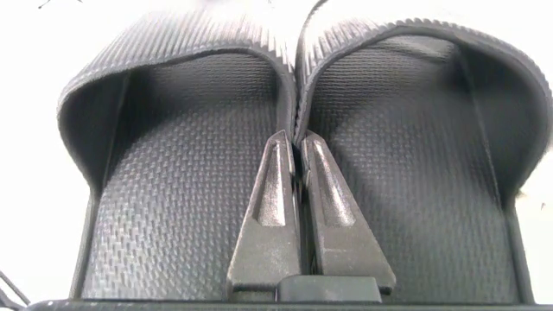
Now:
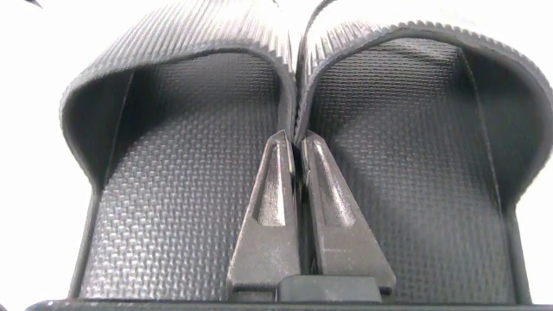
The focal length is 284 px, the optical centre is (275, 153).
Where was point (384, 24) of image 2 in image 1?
moved
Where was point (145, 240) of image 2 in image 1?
moved
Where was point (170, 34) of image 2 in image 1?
moved
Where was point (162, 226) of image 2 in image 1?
moved
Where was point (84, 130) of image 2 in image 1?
on the gripper
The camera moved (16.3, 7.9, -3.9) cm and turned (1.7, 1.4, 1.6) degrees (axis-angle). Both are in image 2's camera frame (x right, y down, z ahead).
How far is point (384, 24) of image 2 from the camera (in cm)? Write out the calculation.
In image 1: it moved, so can't triangulate
Depth by eye ≈ 10.2 cm
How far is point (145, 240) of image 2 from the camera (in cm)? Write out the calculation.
In image 1: it moved, so can't triangulate
Depth by eye ≈ 11.6 cm
